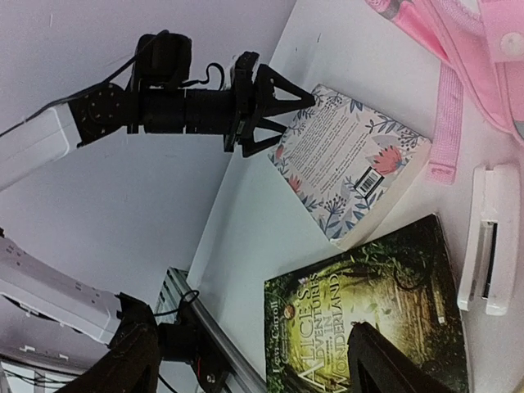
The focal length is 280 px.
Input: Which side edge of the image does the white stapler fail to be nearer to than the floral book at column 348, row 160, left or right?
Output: left
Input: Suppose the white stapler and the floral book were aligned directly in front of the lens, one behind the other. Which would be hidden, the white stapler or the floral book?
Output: the floral book
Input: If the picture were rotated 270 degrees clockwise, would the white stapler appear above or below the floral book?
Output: above
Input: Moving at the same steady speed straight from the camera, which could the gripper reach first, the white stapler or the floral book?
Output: the white stapler
